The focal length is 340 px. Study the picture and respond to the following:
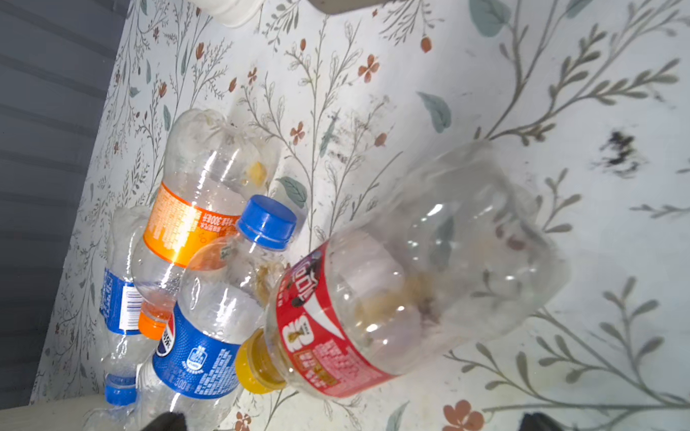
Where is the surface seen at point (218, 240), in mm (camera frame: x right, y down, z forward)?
(-75, 15, 203)

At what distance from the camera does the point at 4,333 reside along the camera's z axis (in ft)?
1.82

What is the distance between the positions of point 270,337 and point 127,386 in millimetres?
228

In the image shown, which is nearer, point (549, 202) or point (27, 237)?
point (549, 202)

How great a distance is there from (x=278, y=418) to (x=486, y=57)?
22.6 cm

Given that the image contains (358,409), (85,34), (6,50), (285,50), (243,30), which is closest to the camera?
(358,409)

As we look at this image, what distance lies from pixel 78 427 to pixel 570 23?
47.0 centimetres

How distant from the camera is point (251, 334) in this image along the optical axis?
7.65 inches

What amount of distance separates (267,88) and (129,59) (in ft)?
0.97

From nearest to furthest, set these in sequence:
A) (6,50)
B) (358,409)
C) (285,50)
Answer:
(358,409)
(285,50)
(6,50)

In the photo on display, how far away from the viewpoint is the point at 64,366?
1.605ft

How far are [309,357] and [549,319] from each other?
0.10m

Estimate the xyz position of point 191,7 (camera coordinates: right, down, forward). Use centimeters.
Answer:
(-15.2, -19.1, 35.4)

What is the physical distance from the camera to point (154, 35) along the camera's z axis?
0.40m

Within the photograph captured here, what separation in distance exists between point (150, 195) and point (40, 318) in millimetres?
419

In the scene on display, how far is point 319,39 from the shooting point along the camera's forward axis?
0.23m

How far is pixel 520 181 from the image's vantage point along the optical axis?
5.61 inches

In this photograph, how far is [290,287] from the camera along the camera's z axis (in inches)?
5.49

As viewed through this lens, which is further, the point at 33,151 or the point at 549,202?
the point at 33,151

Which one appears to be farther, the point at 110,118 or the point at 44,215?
the point at 44,215

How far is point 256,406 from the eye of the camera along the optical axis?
22.9 cm

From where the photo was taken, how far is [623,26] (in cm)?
12.7

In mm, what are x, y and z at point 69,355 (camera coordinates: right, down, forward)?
(-389, 187, 483)
